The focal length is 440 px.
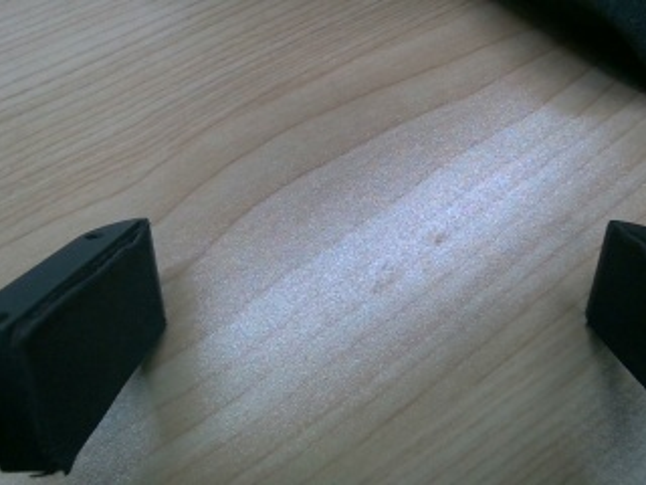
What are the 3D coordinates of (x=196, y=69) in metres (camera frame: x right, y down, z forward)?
(-0.036, -0.049, 0.127)

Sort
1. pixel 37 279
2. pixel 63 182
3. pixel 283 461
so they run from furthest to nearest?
pixel 63 182 > pixel 283 461 > pixel 37 279

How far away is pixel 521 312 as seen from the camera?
3.78 inches

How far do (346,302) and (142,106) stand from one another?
0.256 feet

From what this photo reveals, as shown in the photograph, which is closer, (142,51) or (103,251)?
(103,251)

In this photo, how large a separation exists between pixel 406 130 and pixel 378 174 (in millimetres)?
16

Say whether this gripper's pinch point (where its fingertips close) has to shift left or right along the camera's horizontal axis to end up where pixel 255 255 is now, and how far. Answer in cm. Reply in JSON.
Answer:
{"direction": "left", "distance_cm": 2.6}

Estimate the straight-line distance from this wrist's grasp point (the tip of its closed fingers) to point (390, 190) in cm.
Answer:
1.1

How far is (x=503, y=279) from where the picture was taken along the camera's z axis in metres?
0.099

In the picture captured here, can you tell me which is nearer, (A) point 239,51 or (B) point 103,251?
(B) point 103,251

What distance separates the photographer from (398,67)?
0.410 feet

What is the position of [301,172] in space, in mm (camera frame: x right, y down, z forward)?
(-5, -18, 112)

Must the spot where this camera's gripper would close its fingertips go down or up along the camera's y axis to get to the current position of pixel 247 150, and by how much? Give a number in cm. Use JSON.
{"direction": "up", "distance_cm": 1.9}

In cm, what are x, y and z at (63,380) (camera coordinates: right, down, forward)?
(-3.6, 1.9, 6.2)

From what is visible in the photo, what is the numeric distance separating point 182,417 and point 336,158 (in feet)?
0.228

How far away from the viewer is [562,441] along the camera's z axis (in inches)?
3.37

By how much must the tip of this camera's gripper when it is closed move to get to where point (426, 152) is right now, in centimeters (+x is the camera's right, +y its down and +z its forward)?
(1.6, -1.9, 0.6)

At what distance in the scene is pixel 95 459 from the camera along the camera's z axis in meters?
0.089

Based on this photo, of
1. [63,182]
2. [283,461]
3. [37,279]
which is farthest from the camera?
[63,182]

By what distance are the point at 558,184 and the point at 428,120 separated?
3.7cm

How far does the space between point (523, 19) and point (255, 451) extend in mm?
140

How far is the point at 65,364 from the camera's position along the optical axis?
2.46 inches

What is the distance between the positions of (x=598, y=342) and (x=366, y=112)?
8.0 centimetres

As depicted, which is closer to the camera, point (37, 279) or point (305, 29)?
point (37, 279)

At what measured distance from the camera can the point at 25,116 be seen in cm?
12.2

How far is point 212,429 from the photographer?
90 mm

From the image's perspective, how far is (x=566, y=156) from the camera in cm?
11.1
